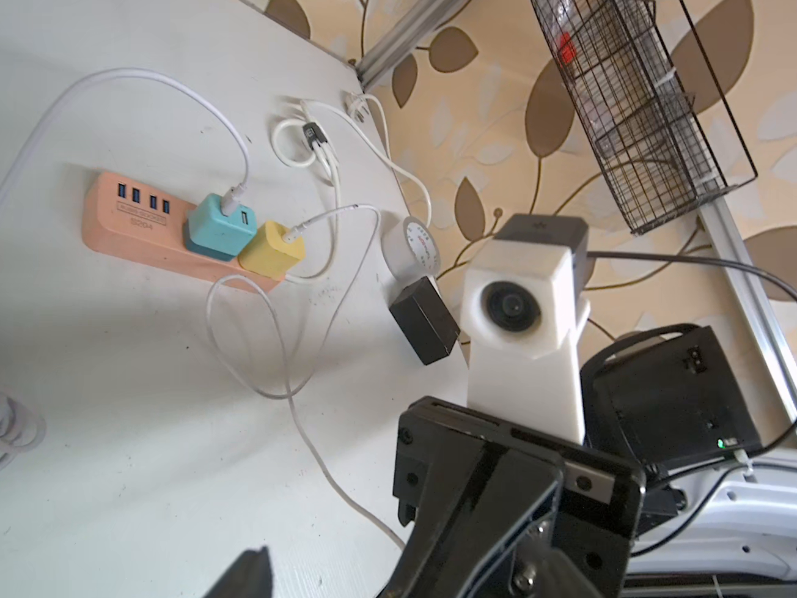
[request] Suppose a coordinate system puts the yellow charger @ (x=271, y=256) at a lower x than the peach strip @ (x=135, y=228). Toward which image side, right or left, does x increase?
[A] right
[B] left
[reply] B
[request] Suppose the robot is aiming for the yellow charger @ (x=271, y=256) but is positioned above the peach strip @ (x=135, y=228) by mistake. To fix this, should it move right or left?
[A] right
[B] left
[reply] A
